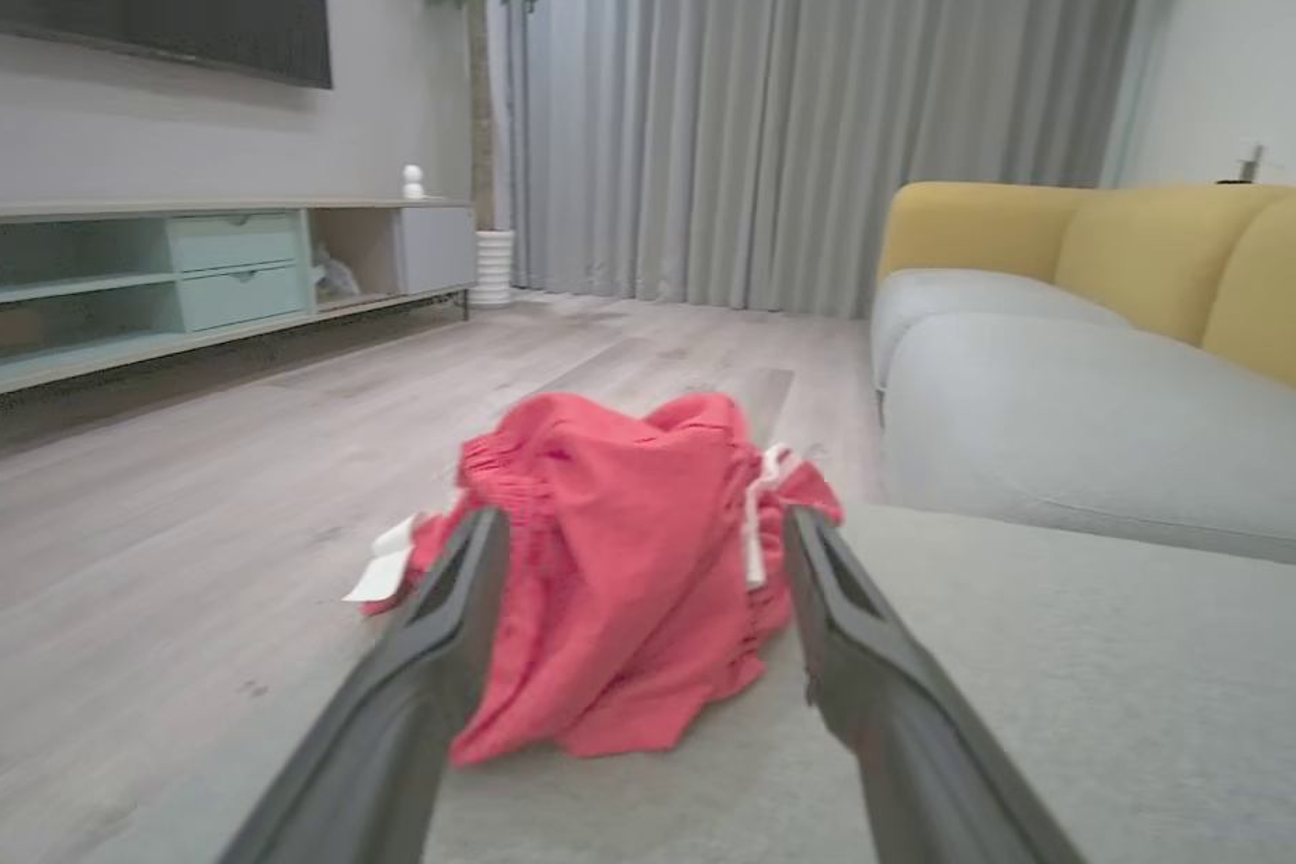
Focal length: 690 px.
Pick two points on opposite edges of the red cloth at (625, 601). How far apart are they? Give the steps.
Physical size ≈ 12.7 cm
Opposite edges: (612, 412), (636, 750)
Size in pixels = sqrt((636 - 612)^2 + (750 - 412)^2) = 339 px
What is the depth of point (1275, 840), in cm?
21.8
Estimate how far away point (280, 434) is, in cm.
163.3
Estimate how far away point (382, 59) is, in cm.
269.2
